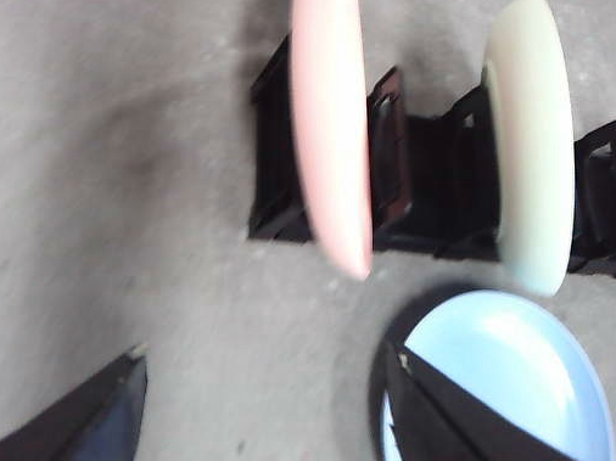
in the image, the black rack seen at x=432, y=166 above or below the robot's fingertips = above
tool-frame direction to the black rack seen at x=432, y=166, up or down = down
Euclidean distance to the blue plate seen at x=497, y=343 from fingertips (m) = 0.350
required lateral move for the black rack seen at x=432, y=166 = right
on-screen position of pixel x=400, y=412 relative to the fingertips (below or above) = below
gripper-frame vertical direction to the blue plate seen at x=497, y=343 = down
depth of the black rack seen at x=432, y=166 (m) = 0.443
